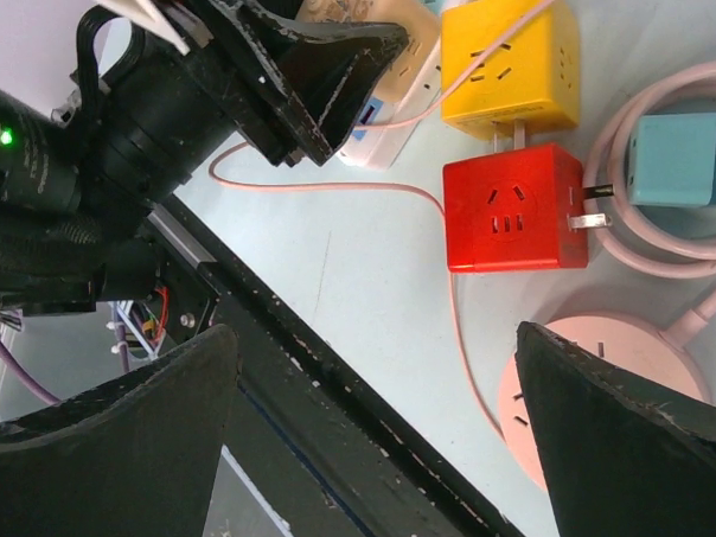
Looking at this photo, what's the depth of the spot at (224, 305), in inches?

approximately 18.3in

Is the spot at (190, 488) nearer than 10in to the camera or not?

yes

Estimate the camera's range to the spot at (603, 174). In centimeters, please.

approximately 26.8cm

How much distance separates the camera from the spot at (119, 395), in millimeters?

approximately 92mm

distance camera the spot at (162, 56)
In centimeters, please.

approximately 21.7cm

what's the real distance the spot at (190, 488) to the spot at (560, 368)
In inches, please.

approximately 3.4in

